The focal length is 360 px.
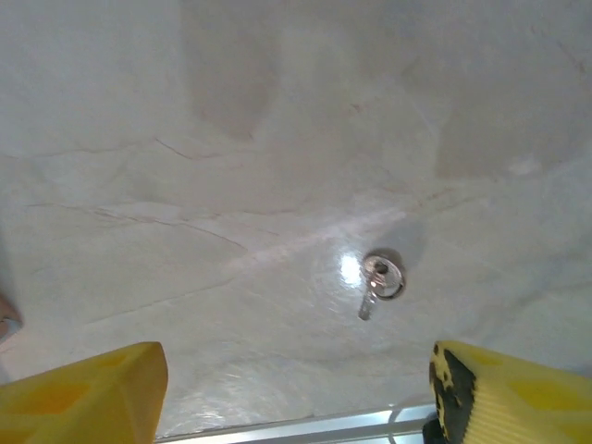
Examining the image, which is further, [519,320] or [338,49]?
[519,320]

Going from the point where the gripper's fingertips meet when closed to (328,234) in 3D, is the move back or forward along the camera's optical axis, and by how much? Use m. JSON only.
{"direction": "forward", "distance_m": 0.053}

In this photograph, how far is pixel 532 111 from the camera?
0.112 m

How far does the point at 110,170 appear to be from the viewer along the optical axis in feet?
0.506

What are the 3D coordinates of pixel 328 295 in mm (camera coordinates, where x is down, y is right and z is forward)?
(31, 16, 158)

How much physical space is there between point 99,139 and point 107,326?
0.106 metres

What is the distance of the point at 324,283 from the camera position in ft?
0.512

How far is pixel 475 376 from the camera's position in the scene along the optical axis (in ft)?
0.235

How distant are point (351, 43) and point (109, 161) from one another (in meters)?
0.108

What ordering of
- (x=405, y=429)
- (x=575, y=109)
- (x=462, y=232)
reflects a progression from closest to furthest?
1. (x=575, y=109)
2. (x=462, y=232)
3. (x=405, y=429)

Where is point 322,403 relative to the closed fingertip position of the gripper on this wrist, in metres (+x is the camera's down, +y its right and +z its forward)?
(0.059, 0.015, 0.096)

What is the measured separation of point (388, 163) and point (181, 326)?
131 mm

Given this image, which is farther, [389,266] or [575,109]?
[389,266]

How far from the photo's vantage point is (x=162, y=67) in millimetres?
130

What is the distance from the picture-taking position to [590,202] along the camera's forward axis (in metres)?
0.119

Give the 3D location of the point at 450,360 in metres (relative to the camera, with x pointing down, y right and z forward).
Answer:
(0.031, 0.036, 0.082)

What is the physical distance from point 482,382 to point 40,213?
0.631 ft

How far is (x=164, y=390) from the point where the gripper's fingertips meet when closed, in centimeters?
3.6

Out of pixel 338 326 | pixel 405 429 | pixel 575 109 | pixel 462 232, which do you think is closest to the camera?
pixel 575 109

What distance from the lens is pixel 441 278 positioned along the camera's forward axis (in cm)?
14.3

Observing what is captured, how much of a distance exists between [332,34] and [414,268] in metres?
0.090

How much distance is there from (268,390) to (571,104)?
18.0 centimetres

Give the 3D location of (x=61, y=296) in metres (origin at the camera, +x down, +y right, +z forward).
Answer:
(0.040, -0.126, 0.197)

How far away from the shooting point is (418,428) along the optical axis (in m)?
0.182

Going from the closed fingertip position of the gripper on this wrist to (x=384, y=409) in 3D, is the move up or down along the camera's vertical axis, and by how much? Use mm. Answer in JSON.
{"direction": "down", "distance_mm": 58}

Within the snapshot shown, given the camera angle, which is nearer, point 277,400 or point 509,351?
point 509,351

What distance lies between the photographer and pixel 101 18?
0.127 metres
